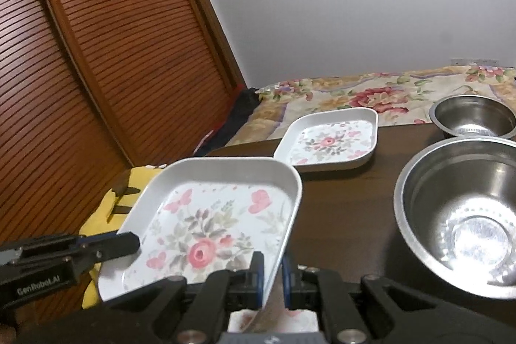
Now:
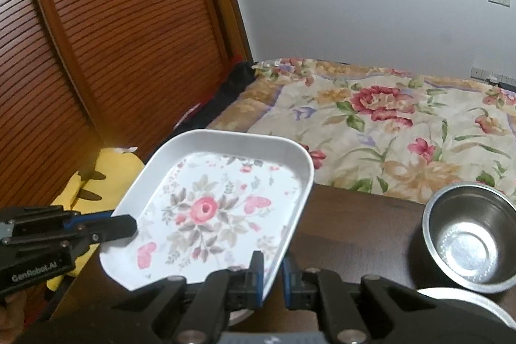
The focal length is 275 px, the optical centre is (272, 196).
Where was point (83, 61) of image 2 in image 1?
[106, 91]
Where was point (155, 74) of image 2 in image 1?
[171, 104]
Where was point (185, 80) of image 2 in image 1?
[198, 109]
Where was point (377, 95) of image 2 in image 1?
[372, 95]
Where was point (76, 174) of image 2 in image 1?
[110, 191]
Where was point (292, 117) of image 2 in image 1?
hidden
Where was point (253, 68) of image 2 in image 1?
[257, 93]
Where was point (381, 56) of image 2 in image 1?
[368, 69]
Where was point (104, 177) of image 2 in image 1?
[138, 190]
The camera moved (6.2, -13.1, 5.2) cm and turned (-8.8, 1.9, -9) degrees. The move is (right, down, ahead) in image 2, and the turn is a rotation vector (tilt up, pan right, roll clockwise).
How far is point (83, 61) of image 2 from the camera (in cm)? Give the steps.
Same point in image 1: (106, 91)
Lens distortion: too large to triangulate
Estimated depth: about 58.0 cm
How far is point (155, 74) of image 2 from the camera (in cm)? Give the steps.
Same point in image 1: (171, 104)
Lens distortion: too large to triangulate
Estimated depth: about 83.4 cm
